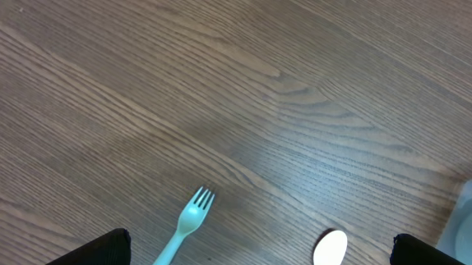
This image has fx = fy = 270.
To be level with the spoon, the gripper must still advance 15 cm.
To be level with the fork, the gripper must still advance 16 cm.
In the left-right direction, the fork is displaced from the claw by 7 cm left.
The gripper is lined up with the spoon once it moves 8 cm right and 17 cm down.
